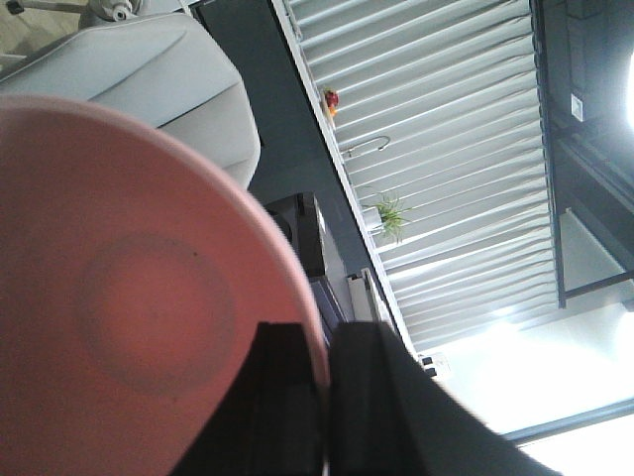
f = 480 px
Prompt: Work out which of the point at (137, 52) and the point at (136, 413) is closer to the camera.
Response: the point at (136, 413)

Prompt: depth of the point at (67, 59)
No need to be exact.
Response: 93 centimetres

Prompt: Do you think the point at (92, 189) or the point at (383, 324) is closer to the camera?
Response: the point at (383, 324)

